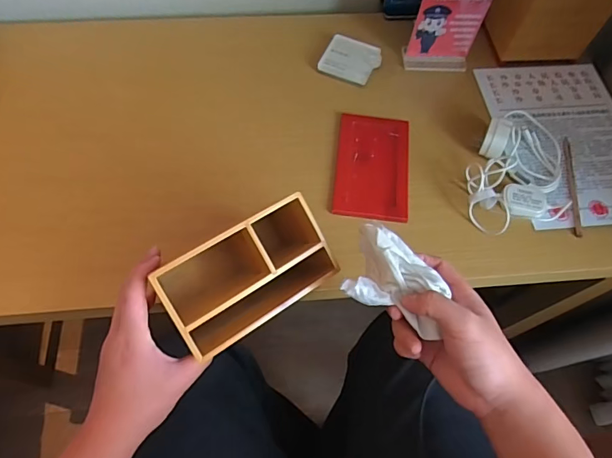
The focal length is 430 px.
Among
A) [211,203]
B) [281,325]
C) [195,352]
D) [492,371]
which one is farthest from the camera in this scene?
[281,325]

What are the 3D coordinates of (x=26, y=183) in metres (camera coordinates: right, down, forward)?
(-0.377, -0.061, 0.577)

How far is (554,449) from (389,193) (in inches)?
13.29

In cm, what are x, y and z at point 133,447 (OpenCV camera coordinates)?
(-14.5, 18.4, 36.1)

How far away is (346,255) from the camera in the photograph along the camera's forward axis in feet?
1.687

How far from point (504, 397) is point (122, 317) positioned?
12.46 inches

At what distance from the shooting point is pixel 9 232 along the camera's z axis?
1.783 ft

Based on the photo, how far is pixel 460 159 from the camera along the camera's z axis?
1.972 feet

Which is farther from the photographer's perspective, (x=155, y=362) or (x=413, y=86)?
(x=413, y=86)

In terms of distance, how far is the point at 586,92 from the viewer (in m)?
0.663

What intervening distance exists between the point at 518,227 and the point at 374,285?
0.960 ft

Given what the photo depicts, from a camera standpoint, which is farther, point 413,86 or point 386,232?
point 413,86

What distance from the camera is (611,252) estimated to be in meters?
0.564

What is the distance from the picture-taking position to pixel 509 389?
32.9cm

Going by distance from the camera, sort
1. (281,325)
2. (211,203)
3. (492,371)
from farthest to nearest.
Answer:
(281,325)
(211,203)
(492,371)

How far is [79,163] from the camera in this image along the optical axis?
0.602 metres

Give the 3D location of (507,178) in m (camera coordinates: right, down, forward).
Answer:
(0.275, -0.070, 0.586)

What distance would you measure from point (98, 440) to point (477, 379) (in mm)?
303

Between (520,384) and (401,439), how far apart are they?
15.7 centimetres

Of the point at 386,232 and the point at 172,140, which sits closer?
the point at 386,232

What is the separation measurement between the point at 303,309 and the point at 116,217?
0.496 meters

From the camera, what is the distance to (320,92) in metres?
0.646

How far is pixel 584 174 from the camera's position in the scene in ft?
1.979
